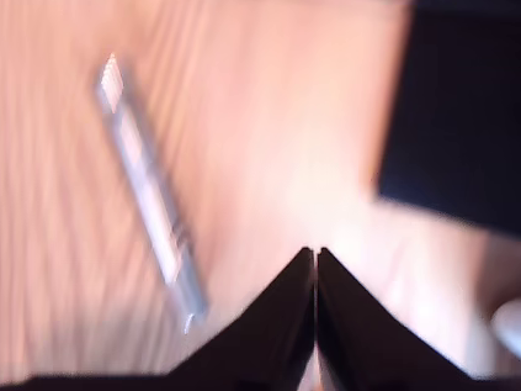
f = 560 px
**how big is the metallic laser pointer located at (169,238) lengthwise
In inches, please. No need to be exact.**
It's about 5 inches long.

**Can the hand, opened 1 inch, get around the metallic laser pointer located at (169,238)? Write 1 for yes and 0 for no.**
1

